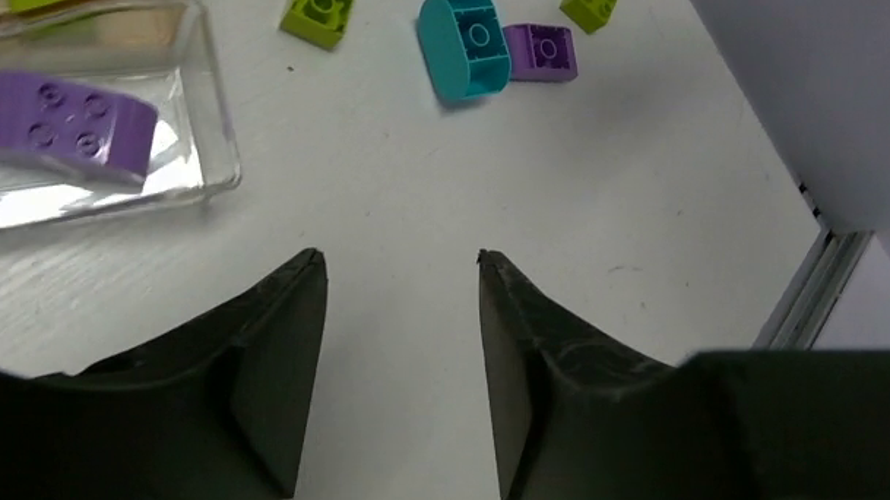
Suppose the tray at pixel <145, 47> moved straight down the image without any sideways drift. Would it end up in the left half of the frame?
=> yes
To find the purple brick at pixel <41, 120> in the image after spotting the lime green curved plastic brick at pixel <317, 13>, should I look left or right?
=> left
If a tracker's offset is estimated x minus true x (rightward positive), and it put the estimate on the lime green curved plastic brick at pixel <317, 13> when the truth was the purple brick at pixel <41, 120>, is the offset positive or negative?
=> positive
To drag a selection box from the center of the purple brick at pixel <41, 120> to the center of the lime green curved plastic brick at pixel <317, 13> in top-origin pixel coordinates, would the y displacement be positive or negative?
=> negative
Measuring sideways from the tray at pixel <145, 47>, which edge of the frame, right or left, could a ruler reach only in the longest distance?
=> right
